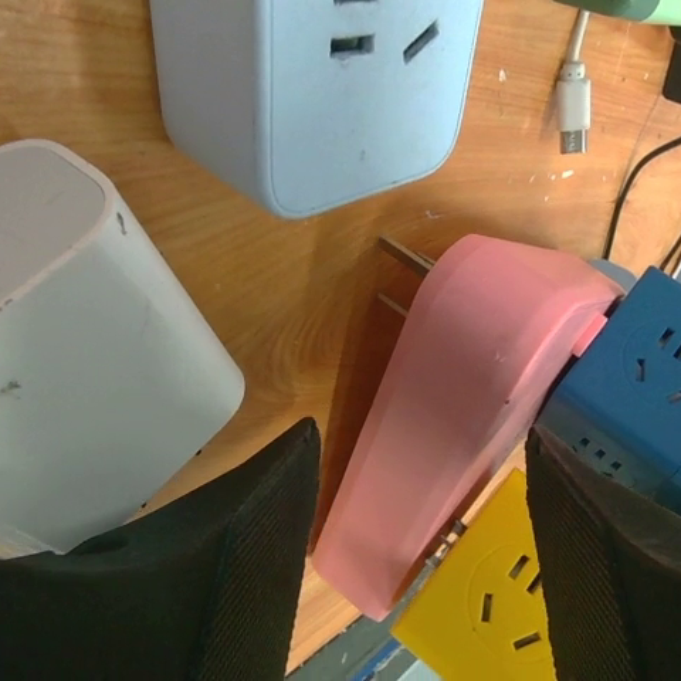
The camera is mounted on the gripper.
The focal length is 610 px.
In the camera's view, would moving the gripper a little to the right bring it sideways nearer to the dark blue cube socket adapter @ (666, 403)?
(A) yes (B) no
(A)
If this photo were flipped vertically, which side of the white adapter block @ (26, 376) would the pink wedge-shaped adapter @ (511, 304) appear on, left or right?
(A) left (B) right
(B)
Suppose the camera faces due south. Is the dark blue cube socket adapter @ (666, 403) on the west or east side of the pink wedge-shaped adapter @ (511, 304)?
(A) east (B) west
(B)
Nudging the white adapter block @ (26, 376) sideways with fingers on its right side in the camera's view: away from the gripper or toward the gripper?
(A) toward the gripper (B) away from the gripper
(B)
